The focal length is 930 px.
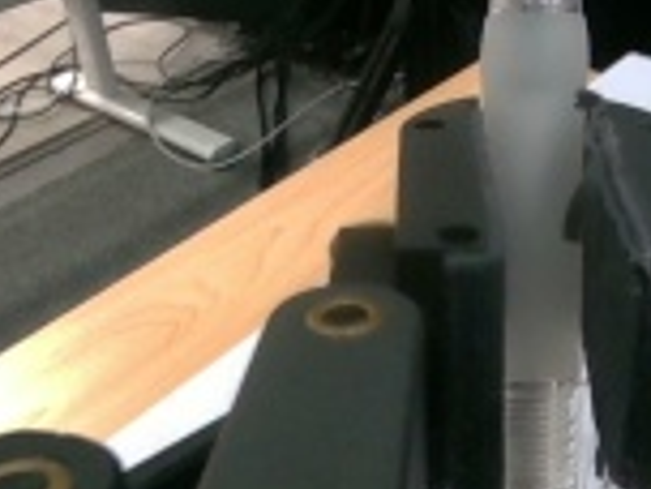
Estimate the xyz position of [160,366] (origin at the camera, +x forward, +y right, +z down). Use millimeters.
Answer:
(429, -71, 55)

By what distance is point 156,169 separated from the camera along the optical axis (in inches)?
72.29

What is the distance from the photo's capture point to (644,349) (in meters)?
0.08

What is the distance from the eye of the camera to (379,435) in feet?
0.22

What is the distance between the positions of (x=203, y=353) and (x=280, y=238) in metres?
0.09

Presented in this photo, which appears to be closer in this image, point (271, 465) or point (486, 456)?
point (271, 465)

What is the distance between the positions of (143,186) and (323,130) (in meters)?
0.37

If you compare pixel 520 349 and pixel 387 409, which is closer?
pixel 387 409

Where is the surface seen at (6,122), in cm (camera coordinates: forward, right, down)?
(201.7, -63.7, -24.7)

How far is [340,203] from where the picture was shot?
0.53m

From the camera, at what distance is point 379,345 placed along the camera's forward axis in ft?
0.25

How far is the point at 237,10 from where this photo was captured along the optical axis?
2.00 metres

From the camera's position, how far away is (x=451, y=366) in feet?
0.27

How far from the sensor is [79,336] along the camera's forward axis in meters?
0.45

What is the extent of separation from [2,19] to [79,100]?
567 mm

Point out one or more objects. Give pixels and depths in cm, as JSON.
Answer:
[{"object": "pen", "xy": [537, 182], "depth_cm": 10.1}]

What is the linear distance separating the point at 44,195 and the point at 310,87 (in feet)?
2.00
